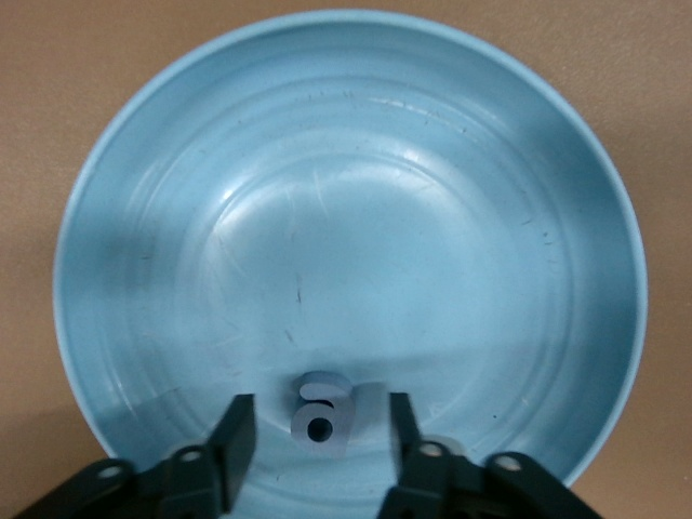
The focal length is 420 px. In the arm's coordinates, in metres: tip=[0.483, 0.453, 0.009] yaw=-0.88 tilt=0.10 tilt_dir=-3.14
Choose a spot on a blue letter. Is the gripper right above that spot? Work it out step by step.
Blue letter: at (322, 407)
Spot straight below the gripper: (320, 413)
Error right in the image ≈ 0.001 m
Error up in the image ≈ 0.003 m
Image right, in the arm's axes = (cos(yaw), sin(yaw)) = (cos(-0.88), sin(-0.88)) = (0.637, -0.771)
Image up, in the arm's axes = (-sin(yaw), cos(yaw)) = (0.771, 0.637)
Move = error right × image right + error up × image up = 0.001 × (0.637, -0.771) + 0.003 × (0.771, 0.637) = (0.003, 0.001) m
Target = tip + move = (0.483, 0.453) + (0.003, 0.001) = (0.486, 0.454) m
Length of the move = √(0.003² + 0.001²) = 0.003 m
Lined up (within 0.02 m)? 0.003 < 0.02, so yes
